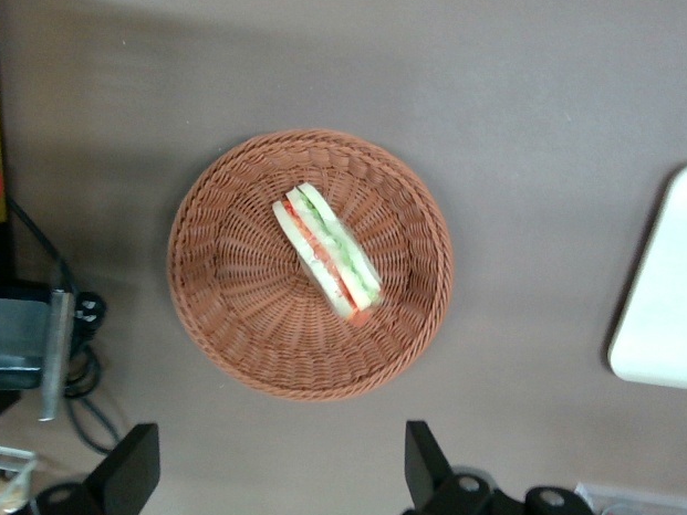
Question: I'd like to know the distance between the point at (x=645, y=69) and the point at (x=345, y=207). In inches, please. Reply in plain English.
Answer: distance from the point at (x=645, y=69) to the point at (x=345, y=207) is roughly 13.3 in

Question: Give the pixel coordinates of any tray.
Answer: (x=659, y=312)

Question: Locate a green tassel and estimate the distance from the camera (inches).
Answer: There isn't a green tassel in this view.

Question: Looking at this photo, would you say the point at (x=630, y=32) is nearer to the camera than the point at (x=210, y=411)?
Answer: Yes.

